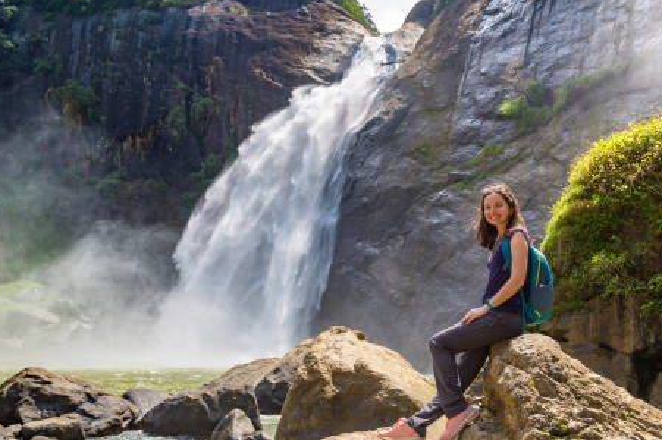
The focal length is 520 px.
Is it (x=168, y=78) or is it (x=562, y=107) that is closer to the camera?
(x=562, y=107)

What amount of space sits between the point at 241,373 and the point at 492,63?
16.3 metres

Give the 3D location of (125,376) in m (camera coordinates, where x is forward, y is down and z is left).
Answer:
(16.22, 4.82, 6.30)

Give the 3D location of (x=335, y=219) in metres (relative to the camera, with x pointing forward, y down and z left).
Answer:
(21.74, -0.01, -0.21)

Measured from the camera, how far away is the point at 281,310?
22.2 meters

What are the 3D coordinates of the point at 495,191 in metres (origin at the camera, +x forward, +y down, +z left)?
(3.79, -0.21, -1.20)

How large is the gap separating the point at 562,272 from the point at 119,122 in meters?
35.8

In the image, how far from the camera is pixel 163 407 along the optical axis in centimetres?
967

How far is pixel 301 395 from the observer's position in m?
5.43

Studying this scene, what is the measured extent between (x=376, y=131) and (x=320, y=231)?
4.89m

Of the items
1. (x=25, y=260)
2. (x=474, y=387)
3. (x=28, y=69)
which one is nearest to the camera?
(x=474, y=387)

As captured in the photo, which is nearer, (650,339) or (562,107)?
(650,339)

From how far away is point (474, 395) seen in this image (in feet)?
13.6

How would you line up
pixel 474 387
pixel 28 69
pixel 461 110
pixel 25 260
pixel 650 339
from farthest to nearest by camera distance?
pixel 28 69 → pixel 25 260 → pixel 461 110 → pixel 650 339 → pixel 474 387

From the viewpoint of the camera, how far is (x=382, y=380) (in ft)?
16.5

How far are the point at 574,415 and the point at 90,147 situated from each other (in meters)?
39.0

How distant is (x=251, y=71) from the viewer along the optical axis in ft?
116

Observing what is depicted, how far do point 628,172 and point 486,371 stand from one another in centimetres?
396

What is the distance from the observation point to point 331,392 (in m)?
5.18

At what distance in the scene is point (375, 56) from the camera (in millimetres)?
32868

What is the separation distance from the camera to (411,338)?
690 inches

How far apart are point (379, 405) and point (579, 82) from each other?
1591cm

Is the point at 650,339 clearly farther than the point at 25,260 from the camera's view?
No
